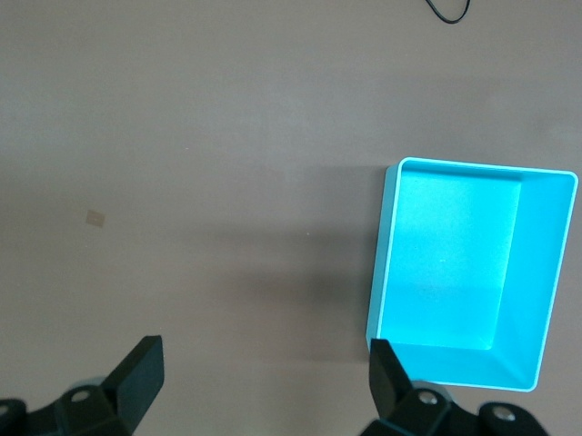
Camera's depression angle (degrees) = 83
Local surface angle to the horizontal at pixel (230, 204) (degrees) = 0
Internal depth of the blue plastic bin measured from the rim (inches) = 3.8
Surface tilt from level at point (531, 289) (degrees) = 88
